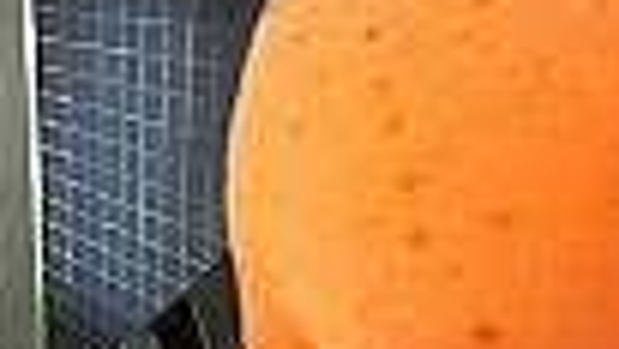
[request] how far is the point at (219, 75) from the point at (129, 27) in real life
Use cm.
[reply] 20.1 cm
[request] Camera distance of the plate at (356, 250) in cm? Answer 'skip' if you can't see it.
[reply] skip
